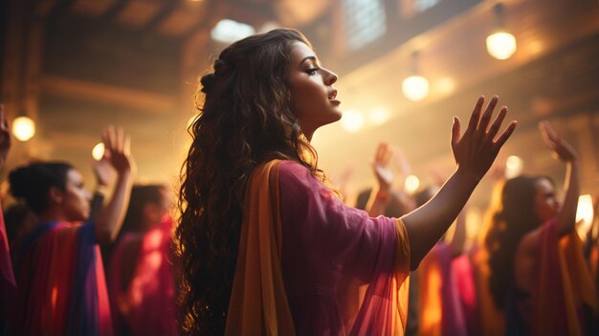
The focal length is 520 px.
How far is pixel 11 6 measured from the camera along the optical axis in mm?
7020

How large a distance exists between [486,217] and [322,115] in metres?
2.56

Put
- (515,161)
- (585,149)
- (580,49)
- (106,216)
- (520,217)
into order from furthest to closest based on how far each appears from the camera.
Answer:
(515,161)
(585,149)
(580,49)
(520,217)
(106,216)

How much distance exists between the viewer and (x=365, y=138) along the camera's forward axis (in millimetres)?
9234

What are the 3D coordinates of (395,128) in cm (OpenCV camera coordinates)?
(161, -66, 864)

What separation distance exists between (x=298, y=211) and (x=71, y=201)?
194 centimetres

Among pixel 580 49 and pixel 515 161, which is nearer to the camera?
pixel 580 49

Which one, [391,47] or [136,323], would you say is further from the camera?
[391,47]

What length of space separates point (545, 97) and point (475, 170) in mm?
6052

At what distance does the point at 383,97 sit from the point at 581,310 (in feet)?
17.8

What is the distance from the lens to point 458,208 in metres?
1.28

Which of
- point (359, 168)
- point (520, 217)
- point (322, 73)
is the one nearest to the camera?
point (322, 73)

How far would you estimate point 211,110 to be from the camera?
5.08 feet

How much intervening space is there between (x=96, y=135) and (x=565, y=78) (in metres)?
7.43

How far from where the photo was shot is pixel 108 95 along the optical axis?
26.9 feet

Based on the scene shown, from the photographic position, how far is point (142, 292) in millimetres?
3779

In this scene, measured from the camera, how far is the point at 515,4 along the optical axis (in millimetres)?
5484

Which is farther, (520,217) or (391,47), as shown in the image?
(391,47)

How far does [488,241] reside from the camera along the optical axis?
3.60 m

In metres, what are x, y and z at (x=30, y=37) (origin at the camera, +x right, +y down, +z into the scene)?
(-3.70, -1.79, 7.11)

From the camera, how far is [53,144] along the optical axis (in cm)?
896

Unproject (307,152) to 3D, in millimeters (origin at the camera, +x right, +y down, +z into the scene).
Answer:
(24, -45, 1518)

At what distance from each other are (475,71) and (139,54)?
5.36 m
